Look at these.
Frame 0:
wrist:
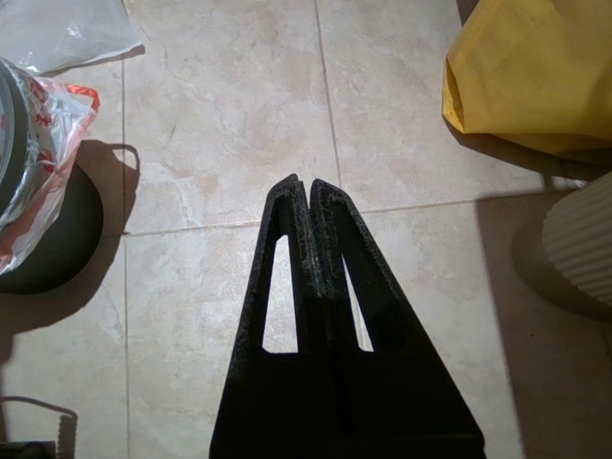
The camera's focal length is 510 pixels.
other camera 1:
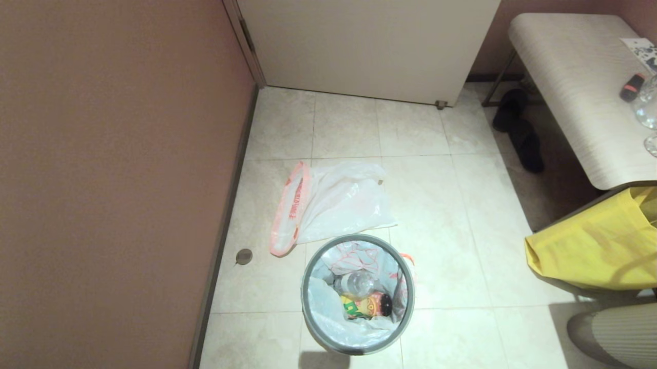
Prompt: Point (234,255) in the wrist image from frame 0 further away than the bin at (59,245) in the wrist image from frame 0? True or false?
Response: True

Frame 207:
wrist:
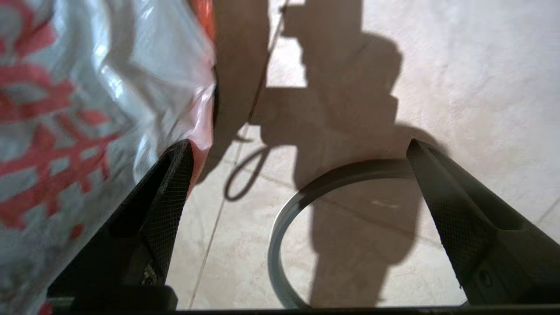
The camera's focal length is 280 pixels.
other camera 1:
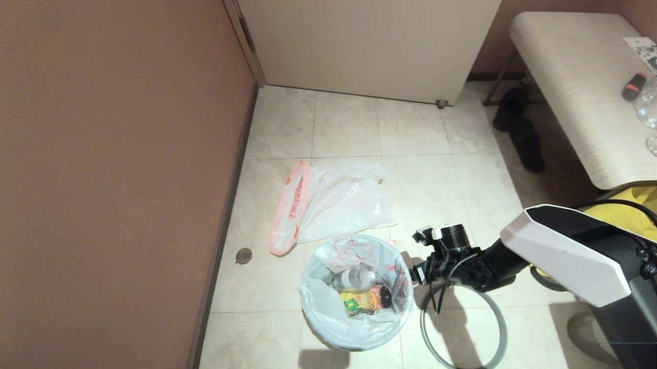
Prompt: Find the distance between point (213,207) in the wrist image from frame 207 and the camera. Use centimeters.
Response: 33.0

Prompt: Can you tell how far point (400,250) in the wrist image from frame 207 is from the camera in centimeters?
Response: 31.4

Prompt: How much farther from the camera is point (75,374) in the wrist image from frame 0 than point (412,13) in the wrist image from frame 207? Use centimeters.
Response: 41.6

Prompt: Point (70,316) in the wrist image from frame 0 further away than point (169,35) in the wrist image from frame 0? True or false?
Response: False

